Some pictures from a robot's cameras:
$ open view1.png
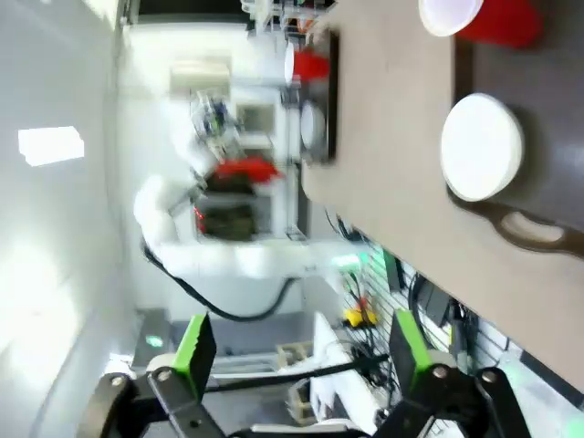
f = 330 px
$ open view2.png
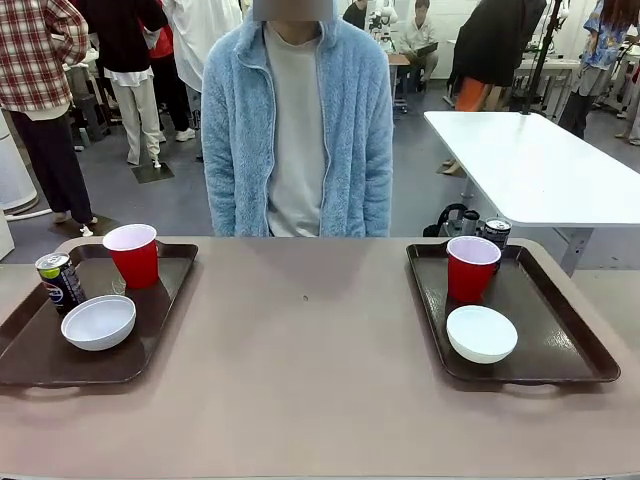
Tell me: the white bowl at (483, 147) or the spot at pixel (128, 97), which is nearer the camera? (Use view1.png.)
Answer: The white bowl at (483, 147).
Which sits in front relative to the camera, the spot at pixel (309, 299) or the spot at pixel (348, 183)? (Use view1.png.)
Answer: The spot at pixel (348, 183).
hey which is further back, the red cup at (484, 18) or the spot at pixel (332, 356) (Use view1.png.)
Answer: The spot at pixel (332, 356).
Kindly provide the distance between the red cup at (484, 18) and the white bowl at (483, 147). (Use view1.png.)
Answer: 14 cm.
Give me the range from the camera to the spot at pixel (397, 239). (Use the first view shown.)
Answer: 60 cm.
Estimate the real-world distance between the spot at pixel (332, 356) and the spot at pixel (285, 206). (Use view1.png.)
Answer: 361 cm.
